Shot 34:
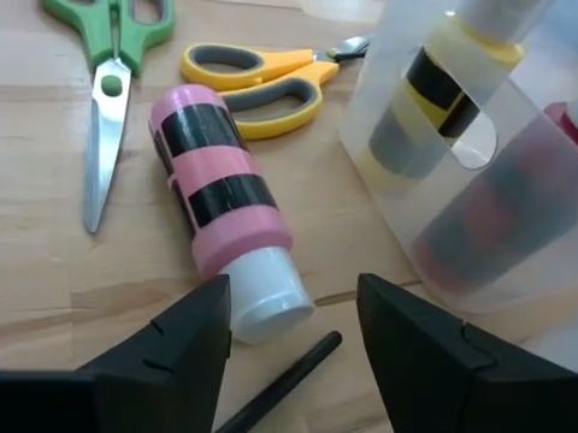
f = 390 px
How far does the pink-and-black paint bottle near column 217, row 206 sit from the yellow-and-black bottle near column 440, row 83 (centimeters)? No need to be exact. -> 10cm
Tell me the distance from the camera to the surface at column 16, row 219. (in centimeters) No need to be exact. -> 13cm
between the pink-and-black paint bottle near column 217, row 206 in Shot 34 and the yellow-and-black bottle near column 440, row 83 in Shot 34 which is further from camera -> The yellow-and-black bottle
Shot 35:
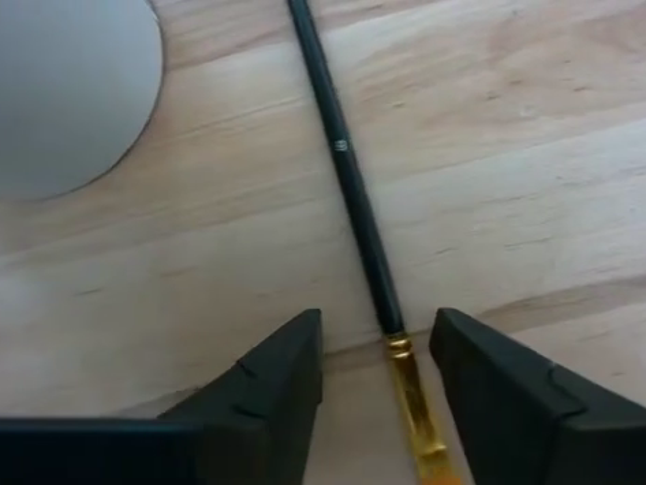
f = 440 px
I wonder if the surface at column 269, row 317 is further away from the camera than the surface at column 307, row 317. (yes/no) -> Yes
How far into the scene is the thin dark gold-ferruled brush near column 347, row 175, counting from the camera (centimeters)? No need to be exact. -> 12cm
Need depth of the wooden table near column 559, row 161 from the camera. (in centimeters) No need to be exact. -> 11cm
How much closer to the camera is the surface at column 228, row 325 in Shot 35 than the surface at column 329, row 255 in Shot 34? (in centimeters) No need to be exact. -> 5cm
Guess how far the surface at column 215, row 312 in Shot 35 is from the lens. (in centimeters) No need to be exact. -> 12cm
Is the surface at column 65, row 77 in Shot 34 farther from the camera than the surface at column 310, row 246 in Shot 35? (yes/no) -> Yes
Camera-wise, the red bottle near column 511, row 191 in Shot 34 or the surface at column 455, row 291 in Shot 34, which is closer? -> The red bottle near column 511, row 191 in Shot 34
